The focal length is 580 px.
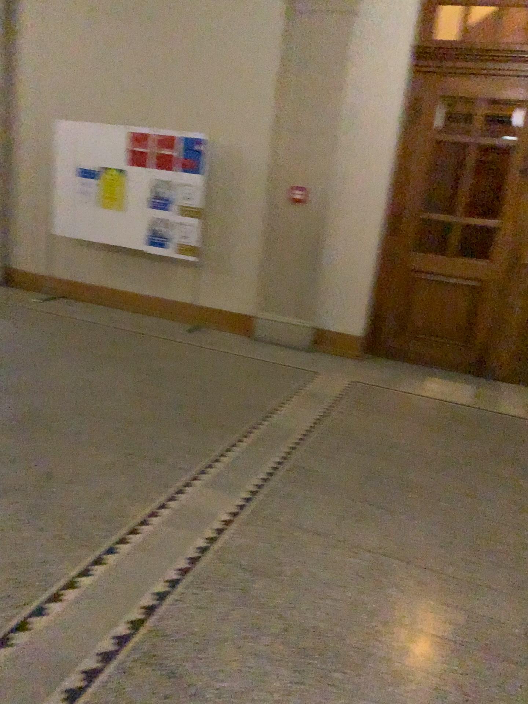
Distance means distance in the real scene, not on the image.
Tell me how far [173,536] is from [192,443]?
0.96 m

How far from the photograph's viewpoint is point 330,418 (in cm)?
405

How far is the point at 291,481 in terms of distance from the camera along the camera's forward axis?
10.2 feet

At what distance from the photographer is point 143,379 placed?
4371 millimetres

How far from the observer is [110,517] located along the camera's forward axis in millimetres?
2551

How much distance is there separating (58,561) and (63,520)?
28 centimetres

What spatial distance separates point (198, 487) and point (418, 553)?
1.09 metres

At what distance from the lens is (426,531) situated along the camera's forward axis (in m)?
2.77

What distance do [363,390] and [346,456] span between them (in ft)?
4.37

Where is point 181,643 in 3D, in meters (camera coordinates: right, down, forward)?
(-0.27, 0.98, 1.90)

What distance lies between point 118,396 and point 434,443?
84.7 inches

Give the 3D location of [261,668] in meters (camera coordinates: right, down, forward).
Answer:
(-0.01, 1.02, 1.83)

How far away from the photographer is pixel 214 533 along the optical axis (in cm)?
255

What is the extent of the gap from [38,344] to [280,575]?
3369 millimetres

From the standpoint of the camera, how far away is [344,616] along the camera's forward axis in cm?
210

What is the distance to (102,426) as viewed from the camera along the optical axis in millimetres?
3471

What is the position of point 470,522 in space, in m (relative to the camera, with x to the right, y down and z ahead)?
(1.03, 0.89, 2.91)

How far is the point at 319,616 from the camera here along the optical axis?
2.09m
